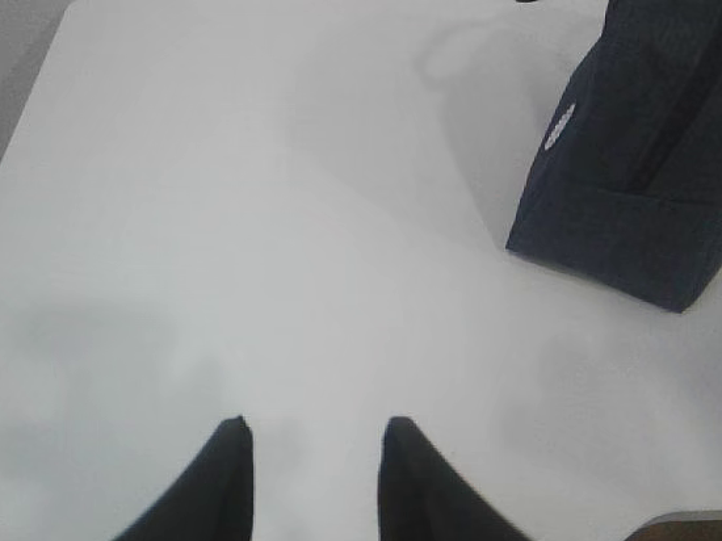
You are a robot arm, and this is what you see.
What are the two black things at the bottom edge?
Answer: The gripper's fingers
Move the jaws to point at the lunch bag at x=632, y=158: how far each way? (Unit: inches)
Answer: right 5.3 inches, up 1.2 inches
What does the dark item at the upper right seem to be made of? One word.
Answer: Fabric
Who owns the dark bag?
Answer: Can't tell from the photo.
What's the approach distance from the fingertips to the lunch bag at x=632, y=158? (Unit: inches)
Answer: 7.0 inches
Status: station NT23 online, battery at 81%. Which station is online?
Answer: Station NT23 is online.
